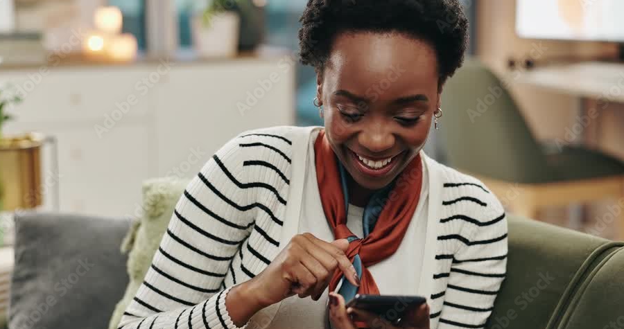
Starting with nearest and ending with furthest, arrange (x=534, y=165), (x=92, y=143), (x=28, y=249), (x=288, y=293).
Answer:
1. (x=288, y=293)
2. (x=28, y=249)
3. (x=534, y=165)
4. (x=92, y=143)

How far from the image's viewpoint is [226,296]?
1048 mm

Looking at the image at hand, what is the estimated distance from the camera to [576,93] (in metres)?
3.09

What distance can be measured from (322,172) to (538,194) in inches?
77.8

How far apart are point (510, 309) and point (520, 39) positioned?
315cm

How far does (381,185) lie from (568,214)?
326 cm

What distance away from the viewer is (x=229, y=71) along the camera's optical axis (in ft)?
12.6

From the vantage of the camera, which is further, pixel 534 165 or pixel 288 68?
pixel 288 68

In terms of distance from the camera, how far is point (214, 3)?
3.89 metres

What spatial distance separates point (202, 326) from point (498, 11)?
3546 mm

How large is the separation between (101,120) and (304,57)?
2.65 meters

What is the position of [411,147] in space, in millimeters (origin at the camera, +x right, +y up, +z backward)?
(125, 21, -1019)

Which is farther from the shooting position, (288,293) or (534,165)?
(534,165)

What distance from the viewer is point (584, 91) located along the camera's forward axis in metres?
3.00

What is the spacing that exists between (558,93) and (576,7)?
2.26ft

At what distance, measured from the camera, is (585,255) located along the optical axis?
3.82 feet

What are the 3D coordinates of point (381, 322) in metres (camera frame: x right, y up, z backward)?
(0.08, -0.19, -0.96)

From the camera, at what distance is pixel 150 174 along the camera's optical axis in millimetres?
3700

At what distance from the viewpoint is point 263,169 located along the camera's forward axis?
1.14m

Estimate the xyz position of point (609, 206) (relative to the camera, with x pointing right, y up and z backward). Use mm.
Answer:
(1403, -196, -3829)

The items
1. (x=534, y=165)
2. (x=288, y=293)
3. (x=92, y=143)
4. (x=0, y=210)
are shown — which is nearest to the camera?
(x=288, y=293)

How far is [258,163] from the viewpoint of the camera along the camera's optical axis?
3.72ft
